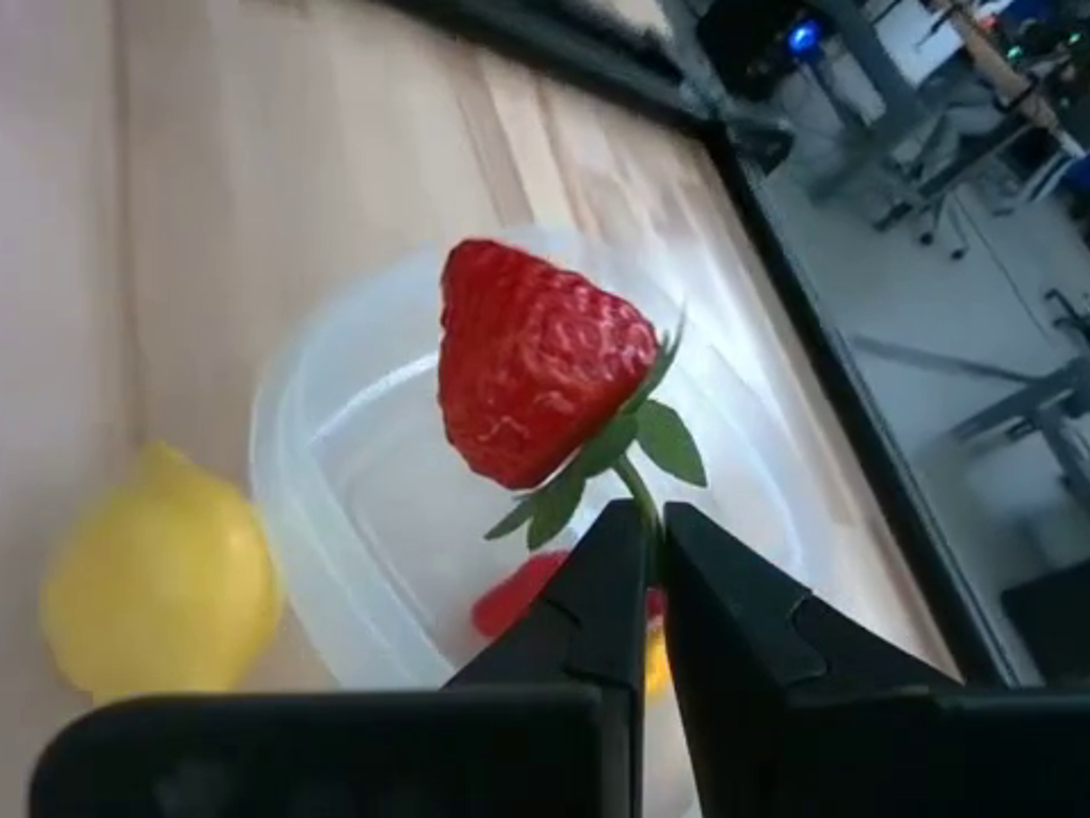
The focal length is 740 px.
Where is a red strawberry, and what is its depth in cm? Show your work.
Location: (548, 344)
Edges: (468, 459), (571, 272)
Size in pixels = sqrt((571 - 468)**2 + (459 - 272)**2) = 213 px
Physical size ~ 3.5 cm
Distance from the camera = focal length * physical size / size in pixels = 740 * 3.5 / 213 = 12.2 cm
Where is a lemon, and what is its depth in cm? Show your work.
Location: (160, 589)
Edges: (75, 527), (253, 660)
Size in pixels = sqrt((253 - 75)**2 + (660 - 527)**2) = 222 px
Physical size ~ 4.2 cm
Distance from the camera = focal length * physical size / size in pixels = 740 * 4.2 / 222 = 14.0 cm
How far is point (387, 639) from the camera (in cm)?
15.4
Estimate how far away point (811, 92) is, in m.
3.421
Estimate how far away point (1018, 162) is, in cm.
401.2
